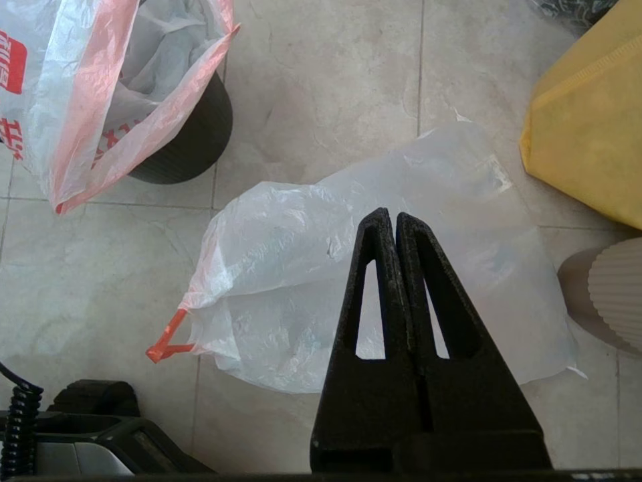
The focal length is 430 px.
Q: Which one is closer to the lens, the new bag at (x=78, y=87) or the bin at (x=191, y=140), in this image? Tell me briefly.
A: The new bag is in front.
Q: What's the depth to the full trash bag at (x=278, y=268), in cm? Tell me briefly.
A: Estimated at 40.1 centimeters.
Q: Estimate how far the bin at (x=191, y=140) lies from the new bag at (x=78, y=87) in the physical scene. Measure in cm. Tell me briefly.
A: Roughly 24.3 centimeters.
